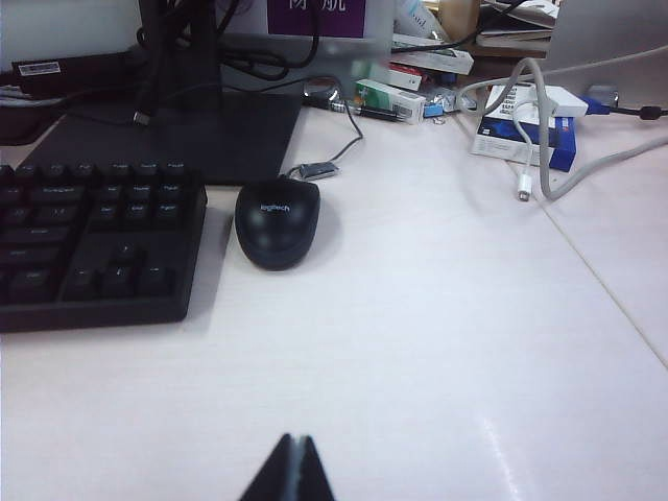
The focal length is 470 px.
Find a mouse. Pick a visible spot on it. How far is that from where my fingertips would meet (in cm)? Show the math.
Where the fingertips would meet: at (296, 441), depth ≈ 9.5 cm
Mouse: at (277, 211), depth ≈ 33.0 cm
Forward = object depth - fingertip depth = 33.0 - 9.5 = 23.5 cm
Right of the fingertips ≈ -3.7 cm
Down from the fingertips ≈ -6.6 cm
Straight-line distance = √(forward² + right² + down²) = √(23.5² + (-3.7)² + (-6.6)²) = 24.7 cm
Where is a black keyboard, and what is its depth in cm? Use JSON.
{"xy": [100, 242], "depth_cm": 29.8}
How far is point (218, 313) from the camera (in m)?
0.29
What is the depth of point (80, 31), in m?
0.55
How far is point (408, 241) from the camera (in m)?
0.36
